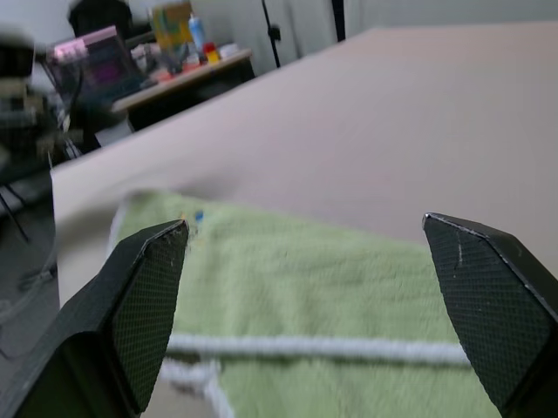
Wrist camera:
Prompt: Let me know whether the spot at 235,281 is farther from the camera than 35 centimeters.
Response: no

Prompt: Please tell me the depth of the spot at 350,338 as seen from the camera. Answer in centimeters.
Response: Around 18.2 centimeters.

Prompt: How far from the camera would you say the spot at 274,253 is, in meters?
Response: The camera is 0.257 meters from the spot at 274,253.

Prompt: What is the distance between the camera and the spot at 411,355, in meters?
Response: 0.166 meters from the camera.

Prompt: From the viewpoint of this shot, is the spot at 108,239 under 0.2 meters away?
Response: no

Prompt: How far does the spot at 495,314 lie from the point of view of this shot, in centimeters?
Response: Its depth is about 7.0 centimeters.

